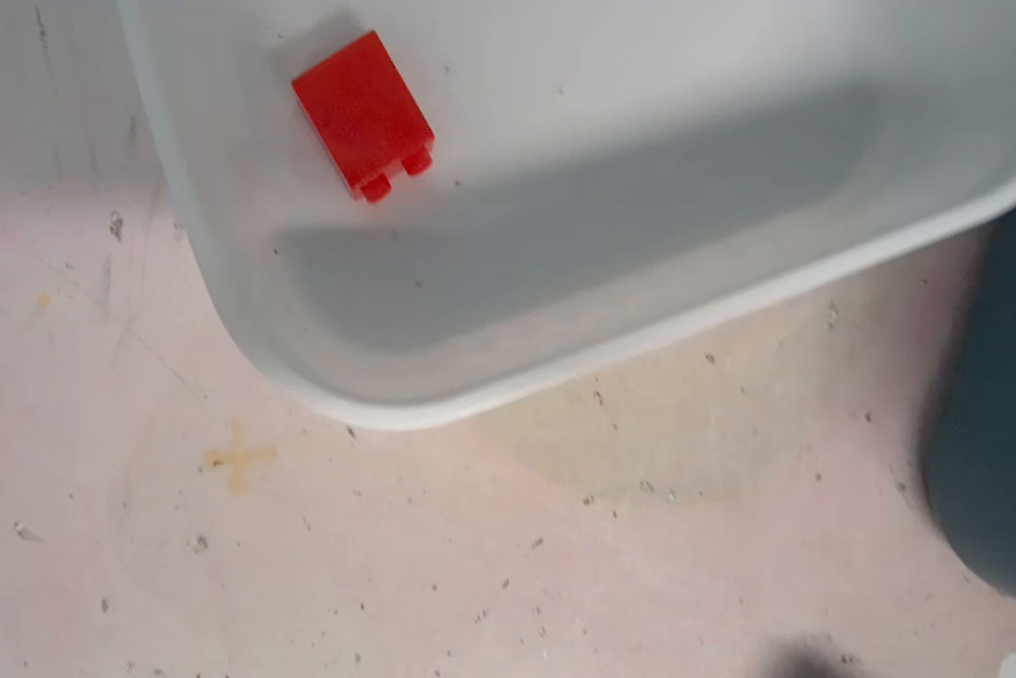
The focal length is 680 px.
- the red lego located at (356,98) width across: 1.2 inches
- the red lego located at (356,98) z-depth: 8.7 inches
